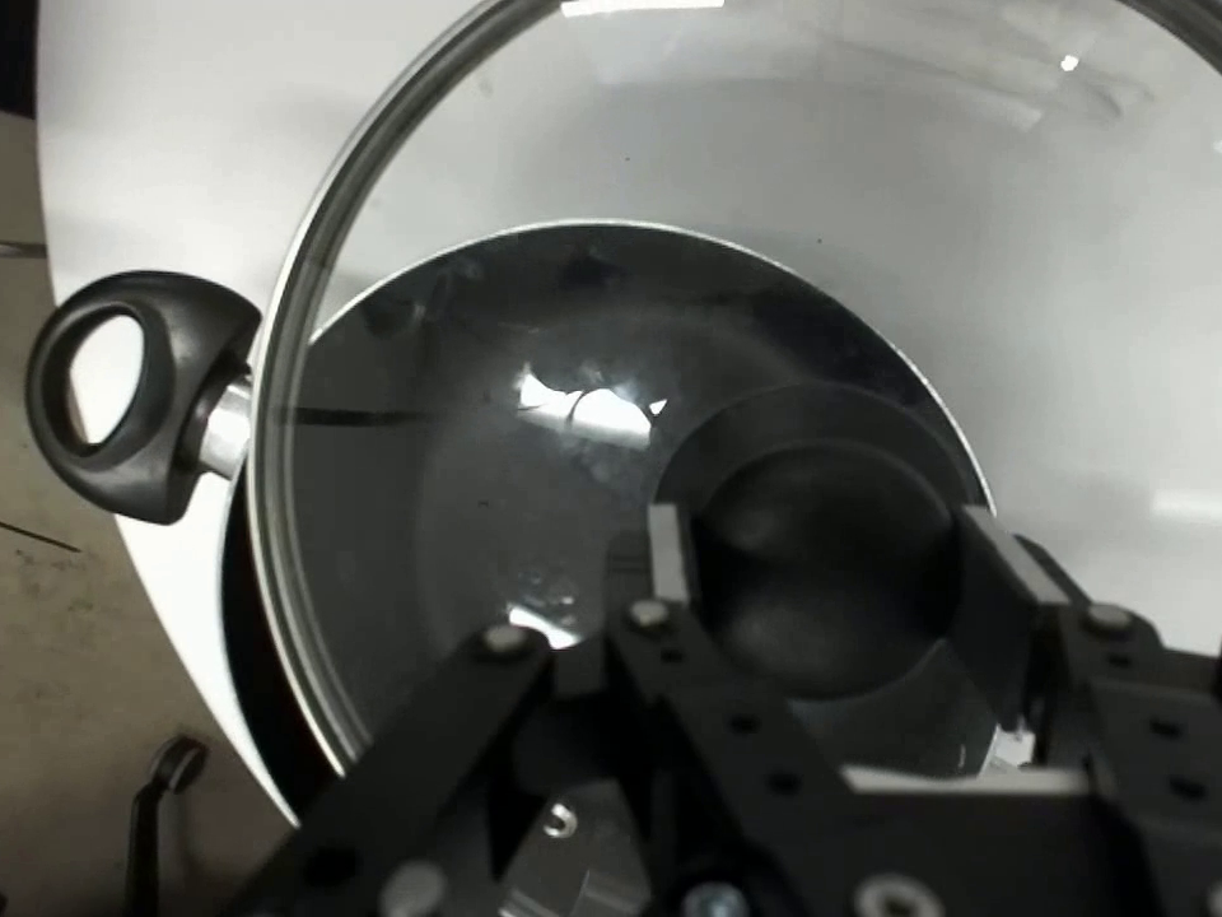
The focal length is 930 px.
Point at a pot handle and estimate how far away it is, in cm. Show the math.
Location: (159, 414)
Edge pixels: (127, 517), (150, 271)
Apparent size = sqrt((150 - 127)^2 + (517 - 271)^2) = 247 px
Physical size: about 8.0 cm
Distance from the camera = focal length * physical size / apparent size = 930 * 8.0 / 247 = 30.1 cm
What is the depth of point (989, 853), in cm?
8.8
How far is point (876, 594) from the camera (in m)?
0.15
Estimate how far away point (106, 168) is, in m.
0.39
